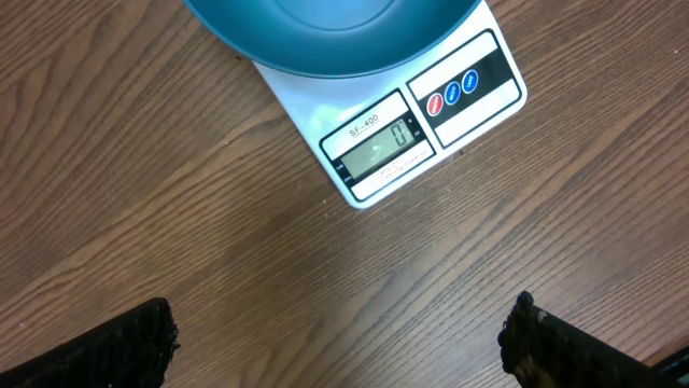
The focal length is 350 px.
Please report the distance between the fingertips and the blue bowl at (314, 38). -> 18.7 cm.
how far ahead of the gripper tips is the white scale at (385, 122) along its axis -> 17.4 cm.
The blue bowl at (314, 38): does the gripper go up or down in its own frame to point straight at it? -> Up.
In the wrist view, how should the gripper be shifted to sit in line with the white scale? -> 2.9 cm to the right, then 0.9 cm up.
